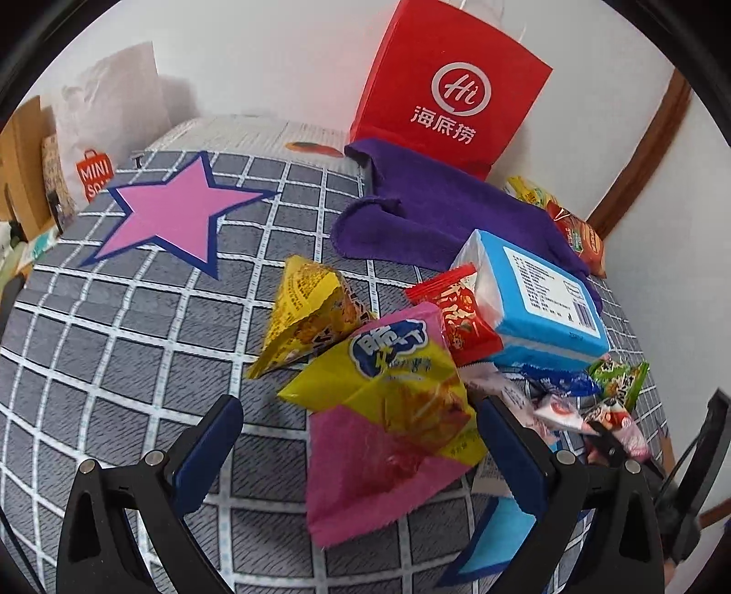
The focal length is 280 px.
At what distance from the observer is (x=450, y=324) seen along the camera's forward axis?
0.551 feet

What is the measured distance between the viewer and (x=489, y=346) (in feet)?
0.508

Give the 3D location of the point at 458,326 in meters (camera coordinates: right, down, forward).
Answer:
(0.060, 0.006, 0.166)

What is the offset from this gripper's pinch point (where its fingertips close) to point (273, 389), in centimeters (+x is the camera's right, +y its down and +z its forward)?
(-4.6, 0.4, 0.9)

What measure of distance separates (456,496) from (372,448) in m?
0.071

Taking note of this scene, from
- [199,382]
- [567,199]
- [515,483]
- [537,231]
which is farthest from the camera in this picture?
[567,199]

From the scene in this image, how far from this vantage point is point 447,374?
113 mm

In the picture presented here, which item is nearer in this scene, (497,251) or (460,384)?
(460,384)

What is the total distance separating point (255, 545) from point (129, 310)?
15.1 cm

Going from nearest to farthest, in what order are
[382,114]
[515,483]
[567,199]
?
[515,483]
[382,114]
[567,199]

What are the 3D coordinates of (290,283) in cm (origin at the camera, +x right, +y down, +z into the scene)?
(-3.3, -1.5, 12.8)

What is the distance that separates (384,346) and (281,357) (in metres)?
0.053

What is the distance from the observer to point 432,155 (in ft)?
1.171

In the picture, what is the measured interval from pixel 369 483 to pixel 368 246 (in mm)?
167

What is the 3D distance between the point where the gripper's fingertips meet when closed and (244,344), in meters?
0.070

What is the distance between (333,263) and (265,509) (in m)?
0.168

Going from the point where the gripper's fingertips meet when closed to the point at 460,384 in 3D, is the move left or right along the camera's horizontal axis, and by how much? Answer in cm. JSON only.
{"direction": "right", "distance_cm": 4.4}

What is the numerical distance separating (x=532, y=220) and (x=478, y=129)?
17.1 centimetres

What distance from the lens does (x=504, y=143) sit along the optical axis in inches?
12.91

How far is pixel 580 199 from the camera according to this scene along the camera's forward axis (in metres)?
0.518

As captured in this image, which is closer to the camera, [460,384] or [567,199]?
[460,384]

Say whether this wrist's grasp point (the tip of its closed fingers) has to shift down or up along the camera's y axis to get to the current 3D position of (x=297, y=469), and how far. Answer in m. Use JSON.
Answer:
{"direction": "down", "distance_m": 0.039}

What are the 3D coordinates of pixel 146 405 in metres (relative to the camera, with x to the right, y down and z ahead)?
(-0.111, 0.046, 0.109)

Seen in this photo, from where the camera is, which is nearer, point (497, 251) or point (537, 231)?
point (497, 251)

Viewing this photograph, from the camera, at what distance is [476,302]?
17.4 cm

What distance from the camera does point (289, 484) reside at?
0.368 feet

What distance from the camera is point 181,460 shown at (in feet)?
0.201
